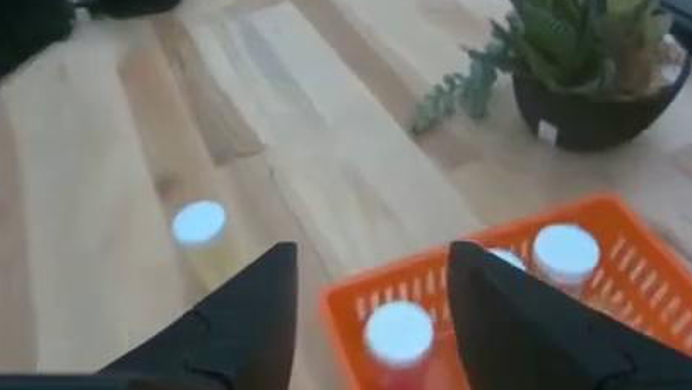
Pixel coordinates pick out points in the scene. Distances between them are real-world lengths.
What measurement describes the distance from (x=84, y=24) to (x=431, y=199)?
40.4 cm

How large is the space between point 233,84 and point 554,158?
0.251 metres

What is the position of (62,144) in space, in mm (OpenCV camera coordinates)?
(-220, -39, 417)

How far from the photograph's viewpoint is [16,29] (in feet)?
0.680

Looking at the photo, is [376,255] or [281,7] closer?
[376,255]

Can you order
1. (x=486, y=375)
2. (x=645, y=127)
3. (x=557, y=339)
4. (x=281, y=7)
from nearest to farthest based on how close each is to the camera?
(x=557, y=339) < (x=486, y=375) < (x=645, y=127) < (x=281, y=7)

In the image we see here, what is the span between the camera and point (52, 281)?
1.090 feet

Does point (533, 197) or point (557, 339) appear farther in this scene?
point (533, 197)

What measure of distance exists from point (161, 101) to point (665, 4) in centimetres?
40.6

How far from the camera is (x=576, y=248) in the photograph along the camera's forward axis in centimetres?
24.4

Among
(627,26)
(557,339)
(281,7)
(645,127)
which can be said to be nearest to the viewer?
(557,339)

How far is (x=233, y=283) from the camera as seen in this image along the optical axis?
8.5 centimetres

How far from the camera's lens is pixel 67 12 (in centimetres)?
21.6

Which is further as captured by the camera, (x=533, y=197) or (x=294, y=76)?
(x=294, y=76)

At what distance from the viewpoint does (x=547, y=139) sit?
365 mm

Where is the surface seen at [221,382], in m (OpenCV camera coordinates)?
(-0.013, 0.019, 0.057)

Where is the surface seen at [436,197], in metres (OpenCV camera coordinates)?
(0.056, 0.001, 0.353)

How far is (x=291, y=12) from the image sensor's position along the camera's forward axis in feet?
1.684

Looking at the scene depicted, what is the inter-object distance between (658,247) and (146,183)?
30.8 centimetres

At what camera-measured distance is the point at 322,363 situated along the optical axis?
0.287 metres

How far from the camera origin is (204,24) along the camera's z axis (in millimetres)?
513

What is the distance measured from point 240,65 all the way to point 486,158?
22.3 cm

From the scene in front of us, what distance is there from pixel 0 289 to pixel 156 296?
0.102 m
